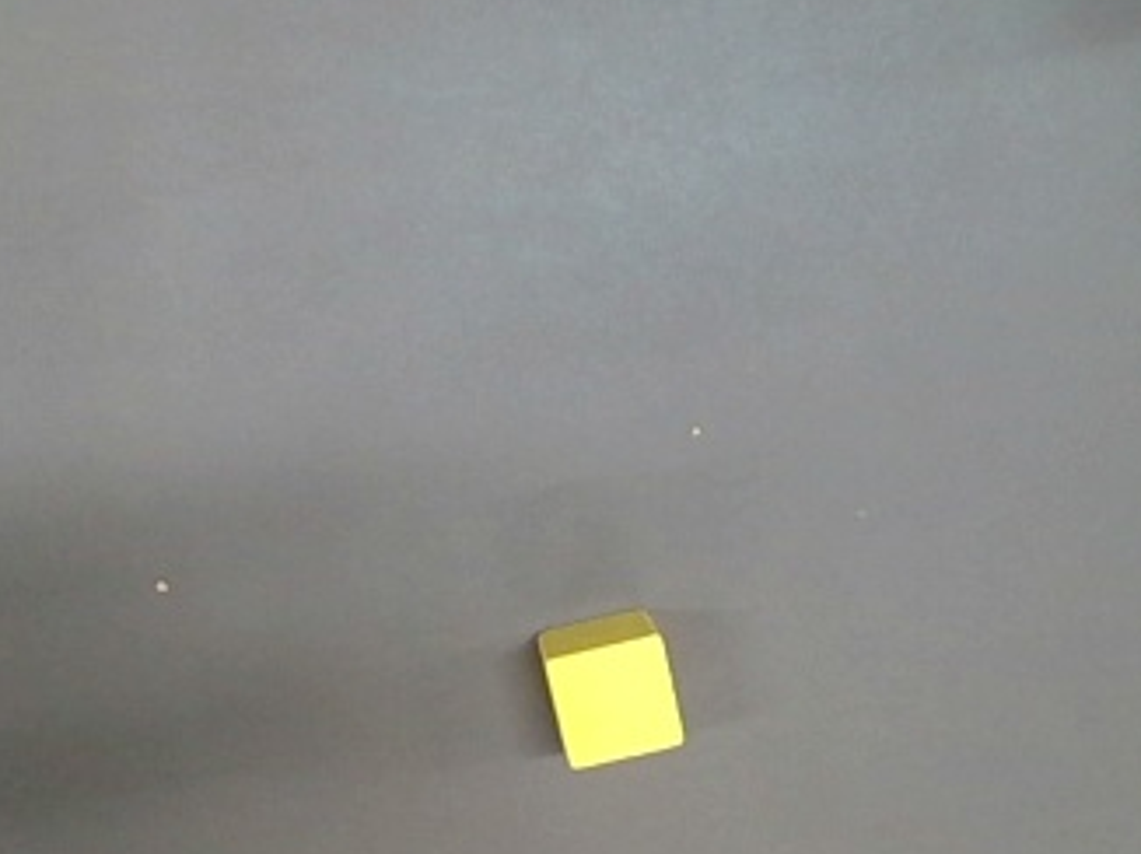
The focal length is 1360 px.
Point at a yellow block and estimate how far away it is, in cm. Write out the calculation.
Location: (614, 687)
Edge pixels: (595, 621), (627, 757)
Size in the image = √((627 − 595)² + (757 − 621)²) = 140 px
True size ≈ 5.9 cm
Depth = focal length × true size / size in the image = 1360 × 5.9 / 140 = 57.3 cm
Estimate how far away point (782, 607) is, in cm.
59.8
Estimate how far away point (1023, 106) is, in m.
0.56
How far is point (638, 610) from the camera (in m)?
0.60
